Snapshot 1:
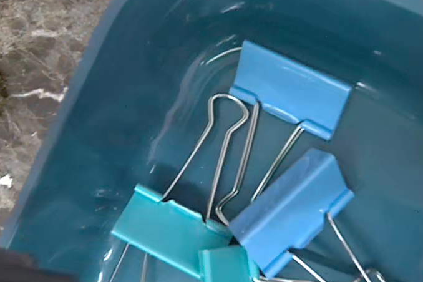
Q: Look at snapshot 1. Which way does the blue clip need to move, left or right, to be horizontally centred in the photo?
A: Left
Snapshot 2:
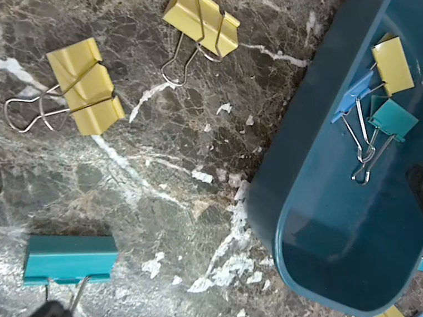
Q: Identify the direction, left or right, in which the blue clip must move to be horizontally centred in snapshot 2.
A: Right
